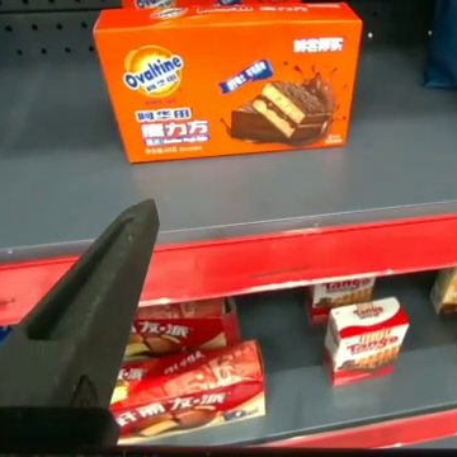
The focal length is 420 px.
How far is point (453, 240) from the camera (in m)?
0.307
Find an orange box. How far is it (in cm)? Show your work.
Location: (231, 76)
Edge pixels: (108, 86), (355, 78)
Apparent size = √((355 − 108)² + (86 − 78)²) = 247 px
Physical size ≈ 17.9 cm
Depth = focal length × physical size ÷ apparent size = 420 × 17.9 ÷ 247 = 30.4 cm
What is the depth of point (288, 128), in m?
0.336
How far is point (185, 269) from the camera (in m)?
0.279
